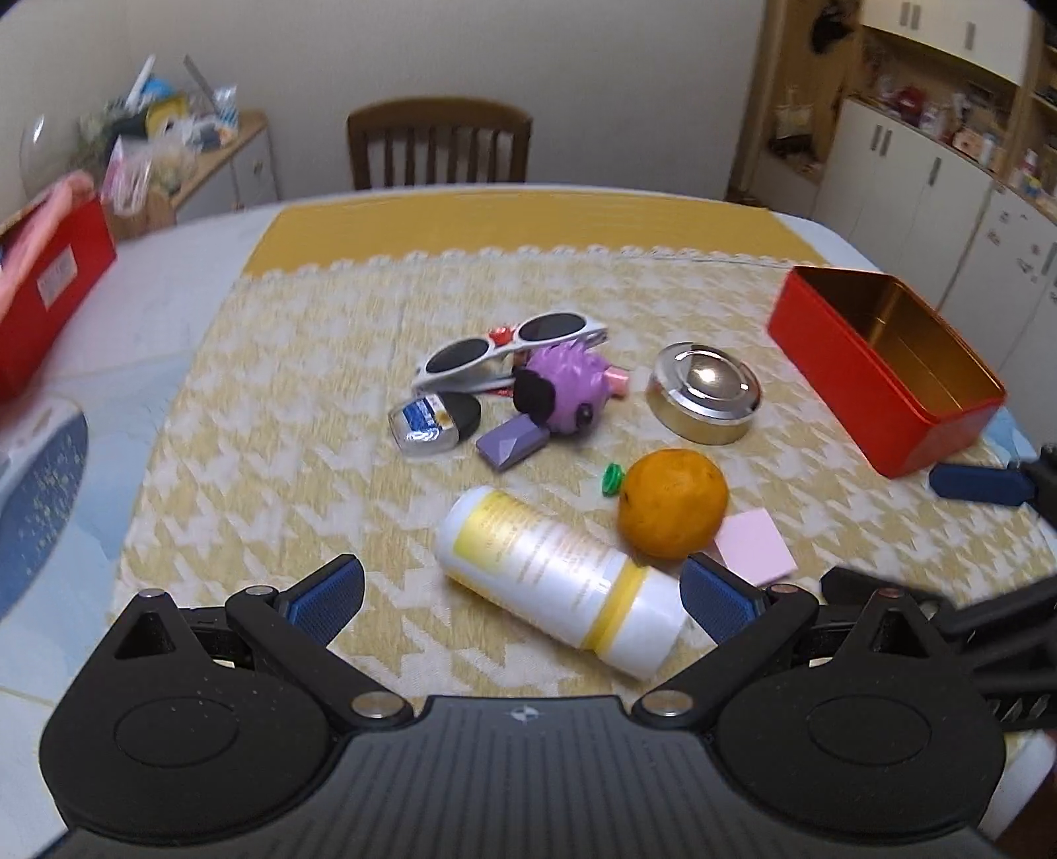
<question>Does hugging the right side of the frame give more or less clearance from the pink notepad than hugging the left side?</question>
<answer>less</answer>
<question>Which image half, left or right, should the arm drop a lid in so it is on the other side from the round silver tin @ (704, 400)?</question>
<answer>left</answer>
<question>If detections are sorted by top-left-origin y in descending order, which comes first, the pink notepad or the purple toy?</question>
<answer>the pink notepad</answer>
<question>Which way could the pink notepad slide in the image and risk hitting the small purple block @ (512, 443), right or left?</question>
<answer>left</answer>
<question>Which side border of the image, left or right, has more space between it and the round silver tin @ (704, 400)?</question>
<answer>left</answer>
